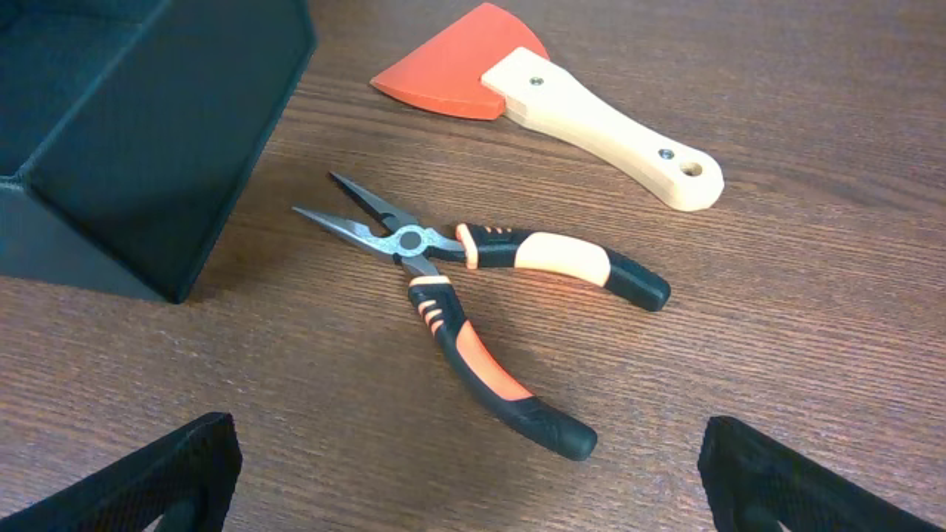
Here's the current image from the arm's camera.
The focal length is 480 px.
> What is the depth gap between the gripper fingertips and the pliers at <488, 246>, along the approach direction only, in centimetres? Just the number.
11.3
